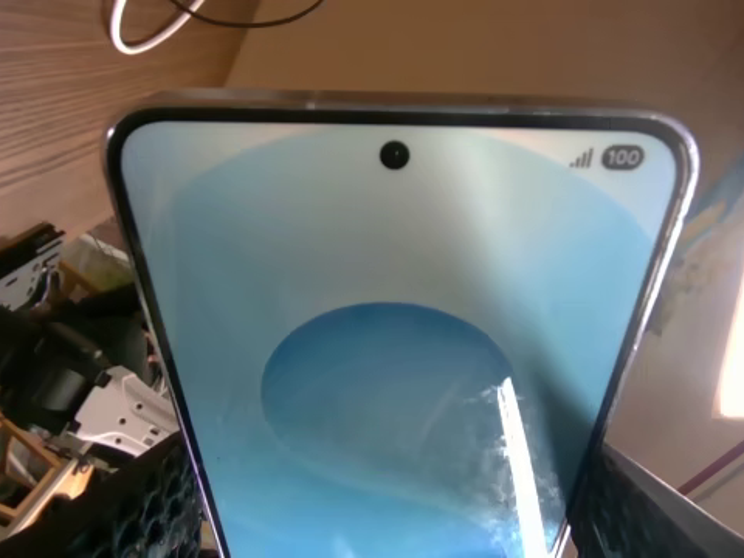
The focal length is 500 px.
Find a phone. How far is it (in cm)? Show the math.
Position in the image: (400, 248)
Edge pixels: (152, 325), (642, 325)
Apparent size = 642 − 152 = 490 px
Real size ≈ 7.5 cm
Depth = focal length × real size ÷ apparent size = 500 × 7.5 ÷ 490 = 7.7 cm
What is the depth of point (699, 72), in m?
0.78
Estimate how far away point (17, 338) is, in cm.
46.0
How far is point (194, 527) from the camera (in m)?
0.09
